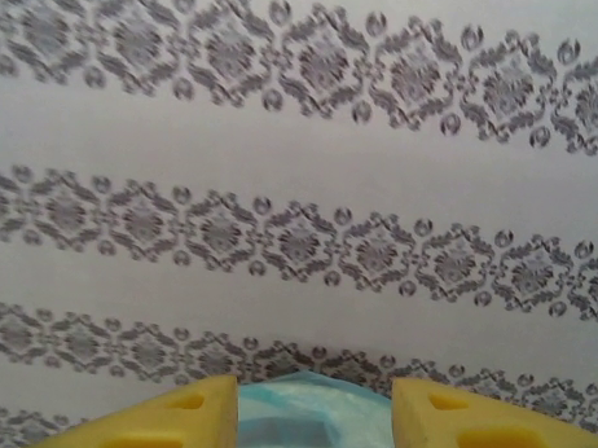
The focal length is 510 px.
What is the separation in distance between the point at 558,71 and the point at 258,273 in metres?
0.253

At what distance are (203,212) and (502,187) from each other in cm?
21.5

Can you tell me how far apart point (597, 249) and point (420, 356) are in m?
0.162

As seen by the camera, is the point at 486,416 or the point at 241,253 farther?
the point at 241,253

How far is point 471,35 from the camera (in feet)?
1.001

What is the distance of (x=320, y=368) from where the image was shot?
0.447 meters

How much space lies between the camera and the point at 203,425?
0.072 meters

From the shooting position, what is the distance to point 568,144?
1.093 feet

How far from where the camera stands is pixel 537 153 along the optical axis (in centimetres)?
33.8

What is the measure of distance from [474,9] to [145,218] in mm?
268

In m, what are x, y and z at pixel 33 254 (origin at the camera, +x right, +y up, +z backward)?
(-0.214, -0.024, -0.409)

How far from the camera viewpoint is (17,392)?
1.610 ft

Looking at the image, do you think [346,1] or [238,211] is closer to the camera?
[346,1]

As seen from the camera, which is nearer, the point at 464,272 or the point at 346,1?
the point at 346,1

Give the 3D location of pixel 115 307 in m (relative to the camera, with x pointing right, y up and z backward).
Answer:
(-0.154, -0.070, -0.431)

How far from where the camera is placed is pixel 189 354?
0.451 meters

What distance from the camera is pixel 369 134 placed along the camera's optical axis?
34.1 cm

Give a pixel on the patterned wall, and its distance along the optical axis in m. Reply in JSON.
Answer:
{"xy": [303, 87], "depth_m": 0.328}
